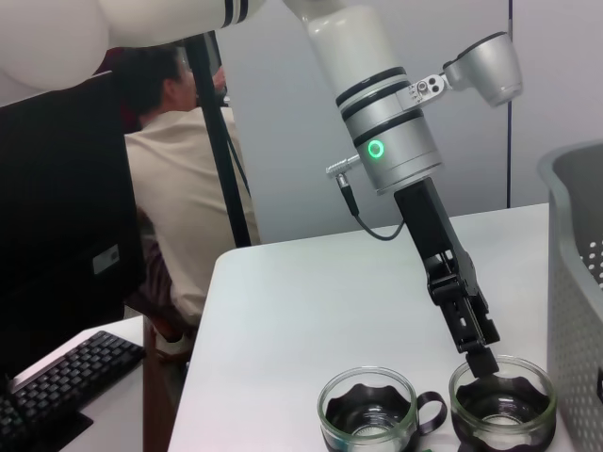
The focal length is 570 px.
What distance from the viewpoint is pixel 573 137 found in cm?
80.4

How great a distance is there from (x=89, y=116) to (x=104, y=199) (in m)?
0.124

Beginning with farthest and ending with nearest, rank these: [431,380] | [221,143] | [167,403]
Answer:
[221,143]
[167,403]
[431,380]

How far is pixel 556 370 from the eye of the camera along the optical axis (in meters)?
0.438

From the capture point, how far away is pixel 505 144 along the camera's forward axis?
0.819m

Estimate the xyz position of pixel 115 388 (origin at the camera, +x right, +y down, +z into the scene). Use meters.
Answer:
(-0.286, 0.237, 0.859)

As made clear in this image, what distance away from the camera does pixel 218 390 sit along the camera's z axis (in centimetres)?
53.3

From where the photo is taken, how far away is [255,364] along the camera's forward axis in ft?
1.823

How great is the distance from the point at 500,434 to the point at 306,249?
1.281ft

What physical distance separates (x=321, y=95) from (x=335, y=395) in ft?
1.541

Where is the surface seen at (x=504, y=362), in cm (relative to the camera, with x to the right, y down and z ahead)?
(15.6, 10.5, 45.4)

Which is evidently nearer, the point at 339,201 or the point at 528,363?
the point at 528,363

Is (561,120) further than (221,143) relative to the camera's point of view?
No

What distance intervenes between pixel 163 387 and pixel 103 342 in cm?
12.3

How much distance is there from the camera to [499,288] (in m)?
0.600

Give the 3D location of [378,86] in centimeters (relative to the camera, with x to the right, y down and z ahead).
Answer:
(5.1, -10.2, 40.7)

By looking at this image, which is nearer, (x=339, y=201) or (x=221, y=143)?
(x=339, y=201)

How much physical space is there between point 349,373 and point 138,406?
46.6 cm

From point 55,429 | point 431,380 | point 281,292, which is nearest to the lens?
point 431,380

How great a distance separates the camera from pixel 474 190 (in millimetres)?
856

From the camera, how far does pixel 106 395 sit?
0.846 metres

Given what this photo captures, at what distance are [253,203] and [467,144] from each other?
0.331m

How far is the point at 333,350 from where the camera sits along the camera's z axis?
0.555 m
